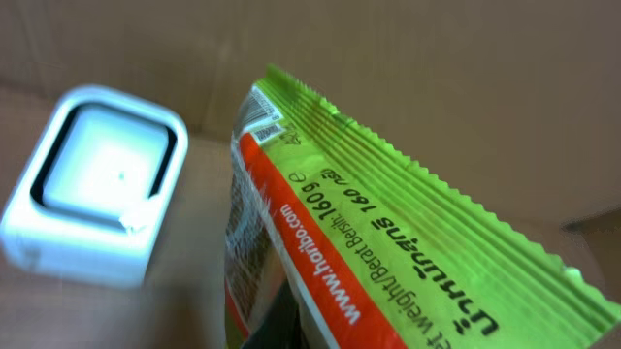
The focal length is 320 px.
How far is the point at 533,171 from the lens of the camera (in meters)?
0.428

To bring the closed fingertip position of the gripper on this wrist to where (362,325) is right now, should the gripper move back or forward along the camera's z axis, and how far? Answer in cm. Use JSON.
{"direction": "back", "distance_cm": 3.7}

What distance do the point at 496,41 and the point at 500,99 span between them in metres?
0.078

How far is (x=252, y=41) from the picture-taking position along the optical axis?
26.3cm

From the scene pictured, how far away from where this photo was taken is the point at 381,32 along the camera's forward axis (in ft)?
0.843

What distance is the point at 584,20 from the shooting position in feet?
0.818

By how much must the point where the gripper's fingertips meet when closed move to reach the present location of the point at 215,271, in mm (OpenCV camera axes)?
(-84, 56, 193)

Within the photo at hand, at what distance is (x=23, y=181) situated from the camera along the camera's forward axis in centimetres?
20.1

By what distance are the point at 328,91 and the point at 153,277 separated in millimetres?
232

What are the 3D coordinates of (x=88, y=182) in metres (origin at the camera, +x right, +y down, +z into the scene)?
(-0.149, 0.007, 0.213)

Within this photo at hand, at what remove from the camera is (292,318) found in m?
0.066

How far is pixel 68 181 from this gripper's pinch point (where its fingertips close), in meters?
0.199

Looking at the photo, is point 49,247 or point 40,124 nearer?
point 49,247

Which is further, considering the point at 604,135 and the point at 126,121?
the point at 604,135

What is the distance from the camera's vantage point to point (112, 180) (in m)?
0.219

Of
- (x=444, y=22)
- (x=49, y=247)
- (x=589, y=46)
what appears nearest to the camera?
(x=49, y=247)

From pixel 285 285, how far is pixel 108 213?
7.33 inches

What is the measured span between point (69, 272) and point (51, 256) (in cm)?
3.1

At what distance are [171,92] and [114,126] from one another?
0.096m

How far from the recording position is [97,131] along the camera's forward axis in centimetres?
22.0

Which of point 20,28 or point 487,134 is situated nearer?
point 20,28

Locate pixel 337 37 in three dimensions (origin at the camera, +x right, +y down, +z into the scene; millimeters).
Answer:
(25, -113, 260)

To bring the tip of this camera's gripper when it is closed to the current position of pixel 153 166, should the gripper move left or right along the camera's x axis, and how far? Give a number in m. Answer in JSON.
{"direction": "left", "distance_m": 0.113}

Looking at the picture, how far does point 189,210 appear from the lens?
30.6cm

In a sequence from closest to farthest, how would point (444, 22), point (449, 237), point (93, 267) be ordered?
1. point (449, 237)
2. point (93, 267)
3. point (444, 22)

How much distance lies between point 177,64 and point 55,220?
0.158 m

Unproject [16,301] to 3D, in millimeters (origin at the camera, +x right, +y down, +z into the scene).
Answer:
(-208, 91, 223)
